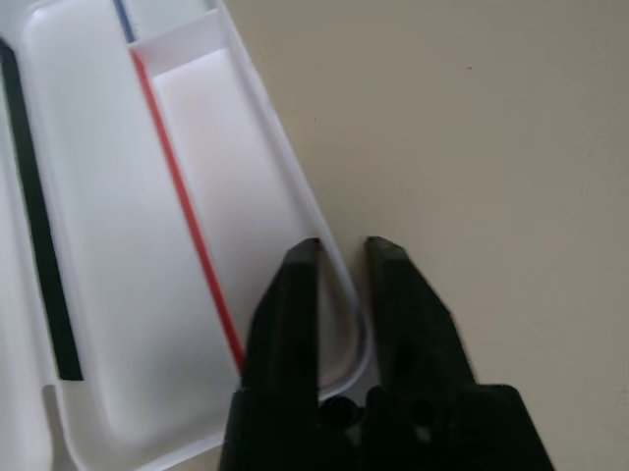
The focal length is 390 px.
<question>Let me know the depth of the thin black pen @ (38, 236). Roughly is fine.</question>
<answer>13 cm</answer>
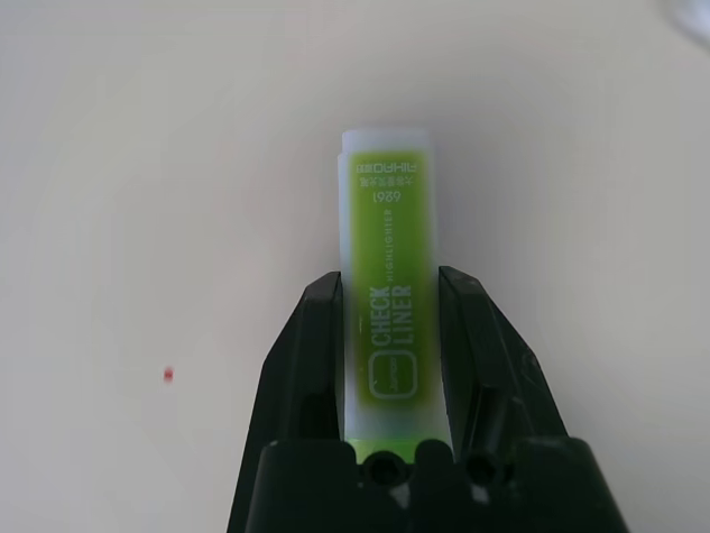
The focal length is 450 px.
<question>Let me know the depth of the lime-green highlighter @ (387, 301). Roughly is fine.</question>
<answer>11 cm</answer>
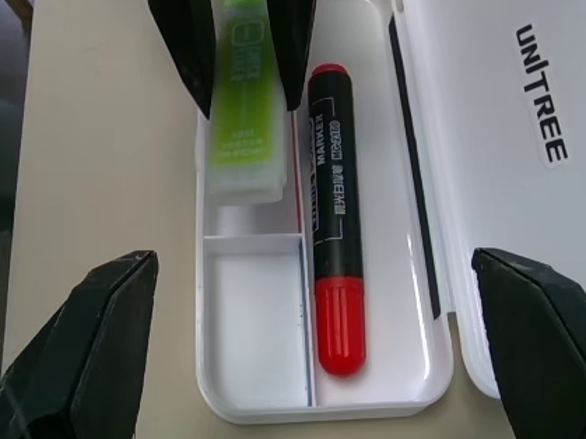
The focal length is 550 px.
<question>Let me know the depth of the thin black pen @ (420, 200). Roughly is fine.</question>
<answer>21 cm</answer>
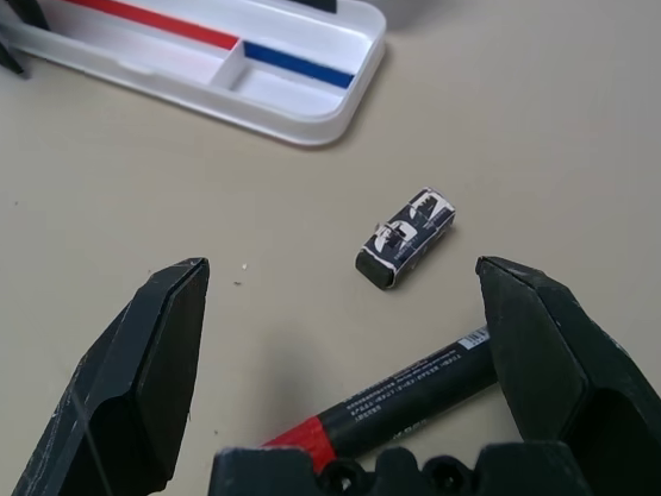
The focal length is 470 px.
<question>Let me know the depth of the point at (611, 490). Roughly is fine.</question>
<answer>8 cm</answer>
